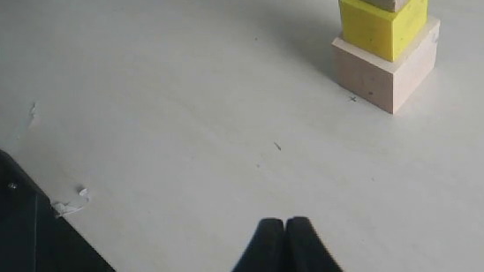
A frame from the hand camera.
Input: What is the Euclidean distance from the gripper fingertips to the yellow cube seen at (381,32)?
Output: 32.9cm
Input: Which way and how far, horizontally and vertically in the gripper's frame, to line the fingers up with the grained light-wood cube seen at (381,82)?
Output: Right 11.0cm, then down 3.9cm
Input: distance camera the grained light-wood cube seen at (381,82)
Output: 45.7cm
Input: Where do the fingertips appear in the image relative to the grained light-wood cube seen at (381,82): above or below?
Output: Below
